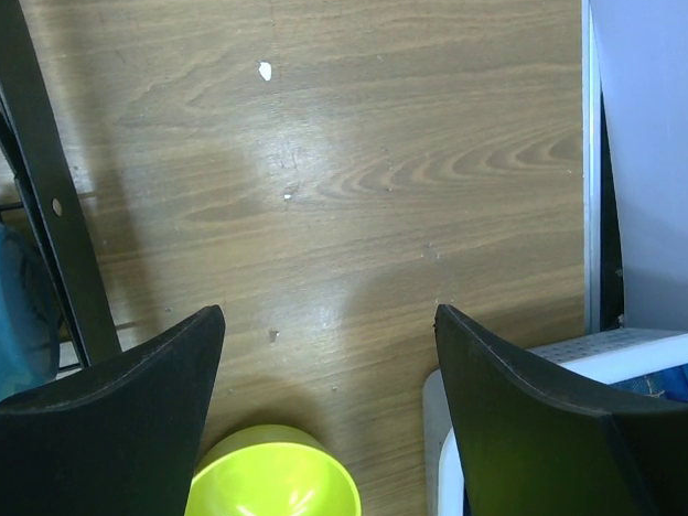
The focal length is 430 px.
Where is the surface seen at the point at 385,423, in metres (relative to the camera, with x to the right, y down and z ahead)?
(0.030, 0.122, 0.317)

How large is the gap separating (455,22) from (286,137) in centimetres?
13.4

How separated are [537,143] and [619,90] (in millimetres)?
113

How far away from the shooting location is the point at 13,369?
7.15 inches

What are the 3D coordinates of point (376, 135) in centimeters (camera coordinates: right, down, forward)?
(2.1, -7.9, 27.7)

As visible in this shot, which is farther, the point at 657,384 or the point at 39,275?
the point at 657,384

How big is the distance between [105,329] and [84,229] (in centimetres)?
5.6

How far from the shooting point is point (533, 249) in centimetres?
32.2

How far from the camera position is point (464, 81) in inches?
11.24

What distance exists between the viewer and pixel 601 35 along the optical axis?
349mm

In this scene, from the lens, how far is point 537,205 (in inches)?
12.46

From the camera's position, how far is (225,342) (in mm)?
277

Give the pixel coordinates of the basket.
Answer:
[562,351]

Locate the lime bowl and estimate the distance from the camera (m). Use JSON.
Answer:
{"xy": [276, 483], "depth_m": 0.295}

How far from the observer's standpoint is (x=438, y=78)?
0.281 m

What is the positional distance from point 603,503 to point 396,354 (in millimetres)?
255

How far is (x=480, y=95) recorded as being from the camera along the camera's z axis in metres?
0.290

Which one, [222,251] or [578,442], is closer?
[578,442]

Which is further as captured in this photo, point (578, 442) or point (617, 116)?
point (617, 116)
